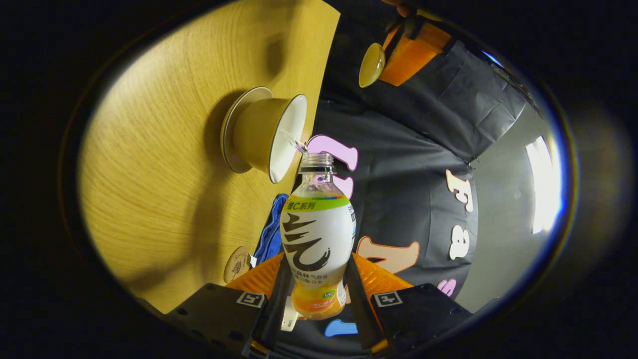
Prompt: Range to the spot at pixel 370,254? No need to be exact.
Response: 58 cm or so.

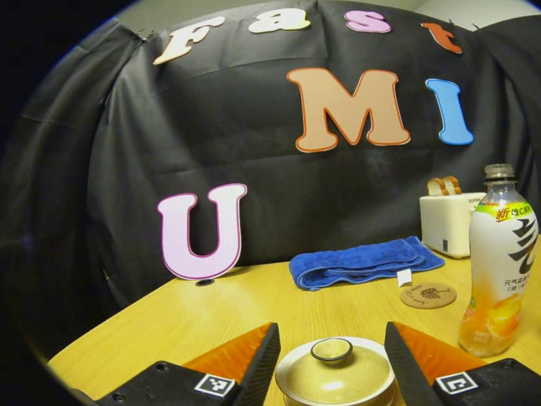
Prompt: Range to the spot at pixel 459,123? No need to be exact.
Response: 53 cm or so.

